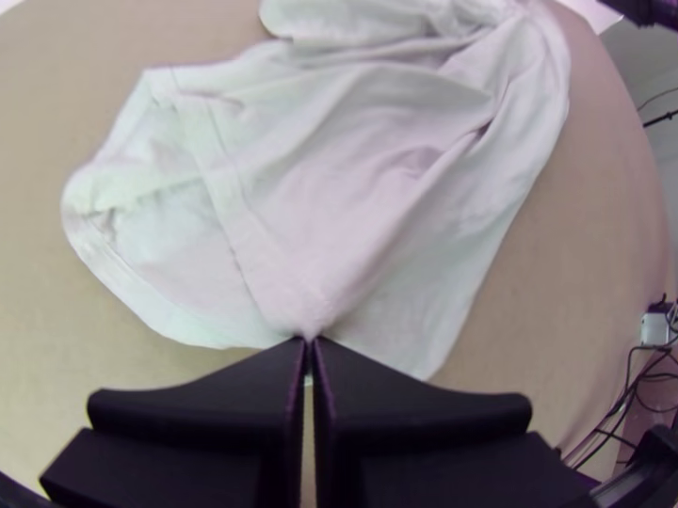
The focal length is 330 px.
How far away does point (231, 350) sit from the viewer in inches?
7.80

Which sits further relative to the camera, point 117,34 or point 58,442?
point 117,34

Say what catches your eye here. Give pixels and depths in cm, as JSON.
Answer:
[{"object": "t-shirt", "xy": [350, 188], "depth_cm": 22.8}]

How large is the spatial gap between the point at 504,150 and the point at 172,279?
29.6 cm

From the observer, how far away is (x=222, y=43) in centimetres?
21.9

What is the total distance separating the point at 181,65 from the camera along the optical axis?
0.21 metres

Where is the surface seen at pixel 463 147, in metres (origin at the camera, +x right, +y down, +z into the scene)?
(0.106, -0.090, 0.250)

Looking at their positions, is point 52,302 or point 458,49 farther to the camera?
point 458,49

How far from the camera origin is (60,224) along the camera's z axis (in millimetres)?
173

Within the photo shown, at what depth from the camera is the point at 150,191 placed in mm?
188

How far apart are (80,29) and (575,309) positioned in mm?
607

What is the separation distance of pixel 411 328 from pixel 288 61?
227 millimetres

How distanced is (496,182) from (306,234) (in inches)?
6.92

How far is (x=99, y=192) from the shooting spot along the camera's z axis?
17.6 centimetres

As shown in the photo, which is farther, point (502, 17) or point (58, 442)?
point (502, 17)

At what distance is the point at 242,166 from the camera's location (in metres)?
0.21

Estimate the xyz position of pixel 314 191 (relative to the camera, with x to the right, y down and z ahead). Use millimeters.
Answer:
(-16, -43, 222)

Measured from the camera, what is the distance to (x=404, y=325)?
0.772ft
